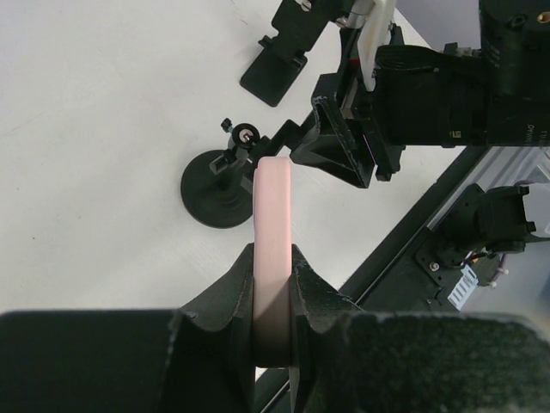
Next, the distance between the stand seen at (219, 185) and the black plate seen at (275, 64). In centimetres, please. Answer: roughly 22.7 cm
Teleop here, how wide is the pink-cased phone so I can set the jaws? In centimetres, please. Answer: roughly 1.2 cm
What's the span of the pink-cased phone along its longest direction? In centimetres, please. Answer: roughly 7.0 cm
